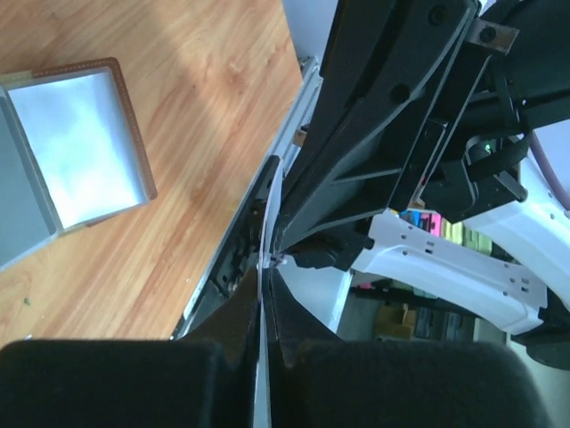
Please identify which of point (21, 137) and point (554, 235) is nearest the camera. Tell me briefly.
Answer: point (21, 137)
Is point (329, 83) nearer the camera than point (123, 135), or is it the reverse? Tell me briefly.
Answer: Closer: point (329, 83)
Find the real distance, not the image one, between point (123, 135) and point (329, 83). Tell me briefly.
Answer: 15.1 centimetres or so.
